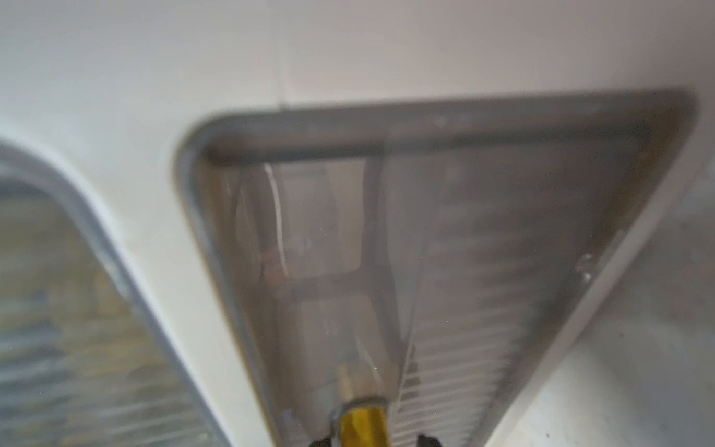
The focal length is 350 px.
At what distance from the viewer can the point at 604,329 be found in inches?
3.12

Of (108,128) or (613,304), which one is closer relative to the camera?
(108,128)

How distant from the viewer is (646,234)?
0.218ft

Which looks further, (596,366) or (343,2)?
(596,366)

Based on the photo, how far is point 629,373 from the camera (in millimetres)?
73

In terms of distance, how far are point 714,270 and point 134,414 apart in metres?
0.111

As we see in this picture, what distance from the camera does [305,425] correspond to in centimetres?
8.5

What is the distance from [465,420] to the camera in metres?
0.102

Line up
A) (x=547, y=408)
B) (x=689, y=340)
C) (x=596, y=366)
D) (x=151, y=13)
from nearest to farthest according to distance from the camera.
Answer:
(x=151, y=13) → (x=689, y=340) → (x=596, y=366) → (x=547, y=408)

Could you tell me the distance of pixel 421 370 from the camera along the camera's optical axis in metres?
0.083

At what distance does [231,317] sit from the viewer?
0.063m

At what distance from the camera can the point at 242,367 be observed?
6.9 cm

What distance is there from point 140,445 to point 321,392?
0.136 feet

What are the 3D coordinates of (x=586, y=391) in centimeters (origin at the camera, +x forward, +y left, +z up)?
(8.6, -6.0, -4.1)

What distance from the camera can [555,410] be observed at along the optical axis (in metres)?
0.099

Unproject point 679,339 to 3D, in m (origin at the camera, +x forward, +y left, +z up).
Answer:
(0.062, -0.062, -0.021)

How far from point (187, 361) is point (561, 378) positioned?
9.7cm

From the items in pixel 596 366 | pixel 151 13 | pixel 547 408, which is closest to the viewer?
pixel 151 13

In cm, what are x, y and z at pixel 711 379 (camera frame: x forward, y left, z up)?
(5.7, -6.3, -2.6)

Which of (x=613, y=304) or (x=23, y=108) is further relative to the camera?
(x=613, y=304)

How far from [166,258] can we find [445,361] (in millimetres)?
63

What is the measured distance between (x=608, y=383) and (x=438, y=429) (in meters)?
0.048
